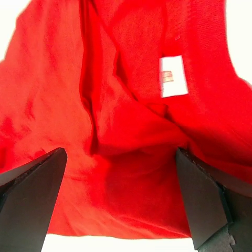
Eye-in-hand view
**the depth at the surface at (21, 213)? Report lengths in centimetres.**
8.8 centimetres

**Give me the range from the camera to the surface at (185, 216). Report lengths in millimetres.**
141 millimetres

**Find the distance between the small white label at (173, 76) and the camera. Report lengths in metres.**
0.134 metres

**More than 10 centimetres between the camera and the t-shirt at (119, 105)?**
yes

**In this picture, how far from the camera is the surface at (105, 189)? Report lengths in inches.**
6.8 inches

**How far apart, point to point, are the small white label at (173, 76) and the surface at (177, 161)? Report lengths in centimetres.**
5.9 centimetres

